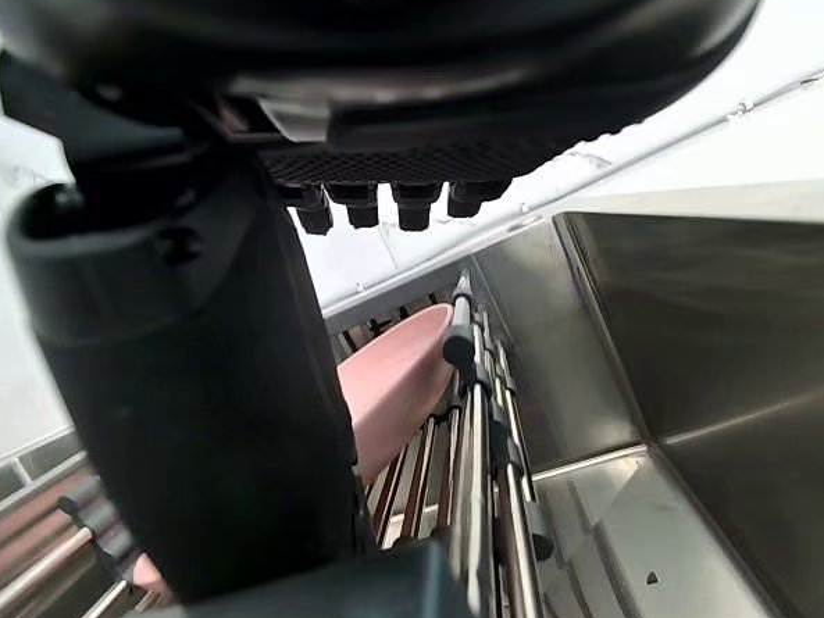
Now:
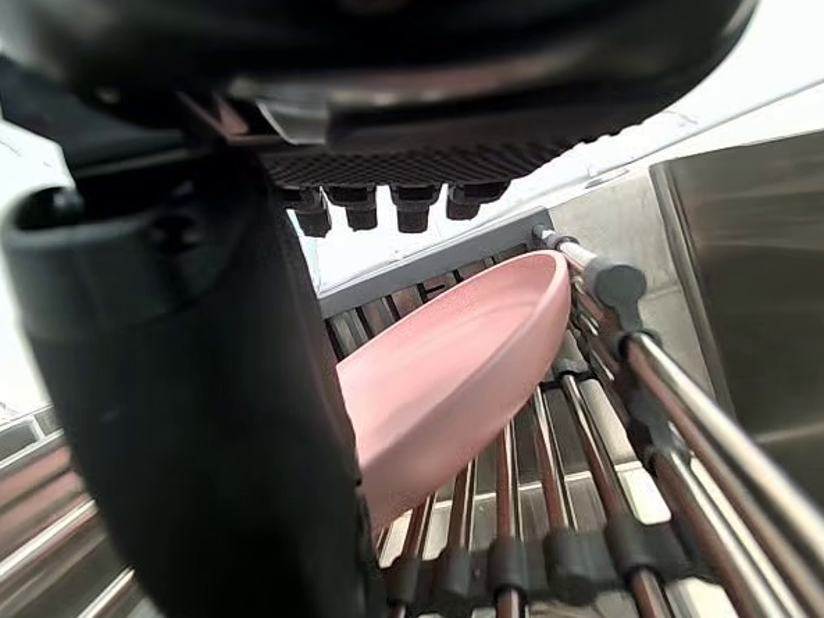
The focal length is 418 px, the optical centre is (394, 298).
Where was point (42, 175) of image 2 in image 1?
hidden
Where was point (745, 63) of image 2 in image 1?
hidden
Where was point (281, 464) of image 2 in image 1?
on the gripper
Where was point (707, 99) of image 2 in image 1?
[617, 144]
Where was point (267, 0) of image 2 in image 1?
on the gripper
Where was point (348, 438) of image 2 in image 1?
on the gripper
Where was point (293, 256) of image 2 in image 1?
on the gripper
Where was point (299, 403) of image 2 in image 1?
on the gripper
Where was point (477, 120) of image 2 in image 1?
on the gripper
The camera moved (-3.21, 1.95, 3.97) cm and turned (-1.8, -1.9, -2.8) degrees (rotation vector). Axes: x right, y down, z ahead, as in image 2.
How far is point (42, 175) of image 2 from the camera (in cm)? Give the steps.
In image 1: hidden, so can't triangulate
Depth ≈ 55.3 cm
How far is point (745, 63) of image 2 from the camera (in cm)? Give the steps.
In image 1: hidden, so can't triangulate
Depth ≈ 34.9 cm
